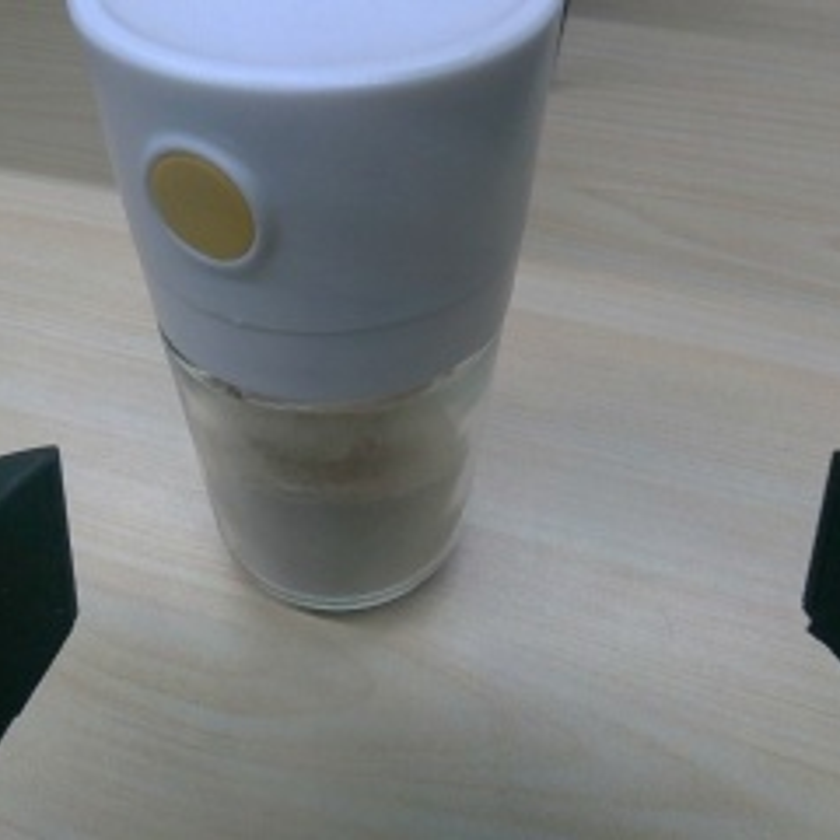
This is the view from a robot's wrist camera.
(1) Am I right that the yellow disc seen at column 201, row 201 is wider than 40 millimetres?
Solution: No
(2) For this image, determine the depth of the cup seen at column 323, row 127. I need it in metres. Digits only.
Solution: 0.095
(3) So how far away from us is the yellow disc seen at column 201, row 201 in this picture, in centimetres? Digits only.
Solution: 10.5
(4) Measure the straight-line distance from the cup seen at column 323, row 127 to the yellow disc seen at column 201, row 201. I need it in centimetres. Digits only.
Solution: 2.1
